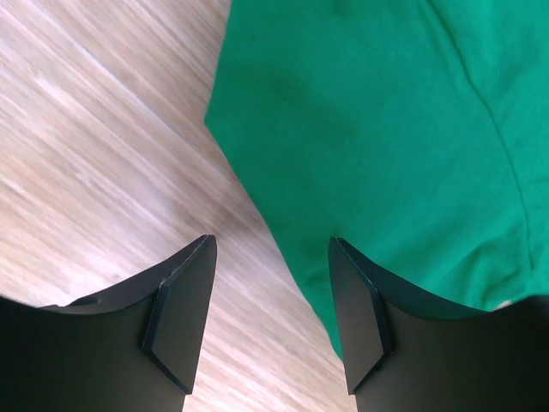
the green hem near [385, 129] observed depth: 14 centimeters
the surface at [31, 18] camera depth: 12 centimeters
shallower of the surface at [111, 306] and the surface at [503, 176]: the surface at [111, 306]
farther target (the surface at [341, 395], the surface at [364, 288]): the surface at [341, 395]
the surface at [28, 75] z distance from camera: 12 centimeters
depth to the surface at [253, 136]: 14 centimeters
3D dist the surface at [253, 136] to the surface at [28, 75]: 9 centimeters
